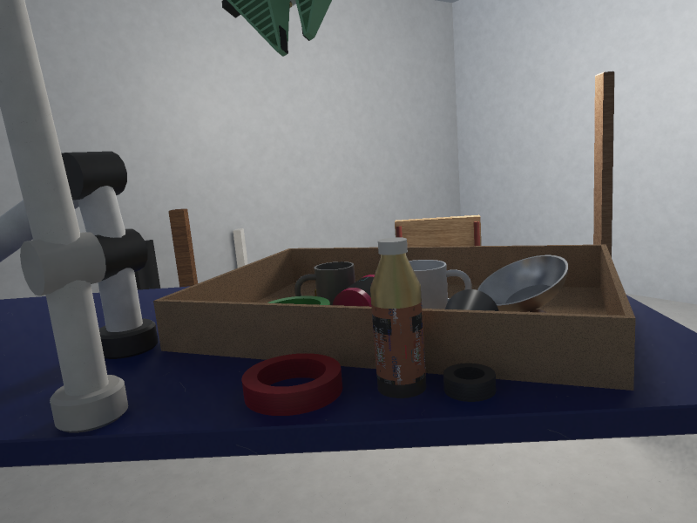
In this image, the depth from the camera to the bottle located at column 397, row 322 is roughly 52.4 cm.
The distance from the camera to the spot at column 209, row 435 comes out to 50.7 cm.
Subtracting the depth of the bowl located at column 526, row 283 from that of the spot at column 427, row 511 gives 99.5 cm.
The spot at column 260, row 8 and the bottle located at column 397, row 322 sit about 32.7 cm from each other.
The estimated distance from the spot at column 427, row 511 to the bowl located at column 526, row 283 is 127.7 cm.
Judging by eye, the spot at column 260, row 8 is 28.7 cm from the camera.
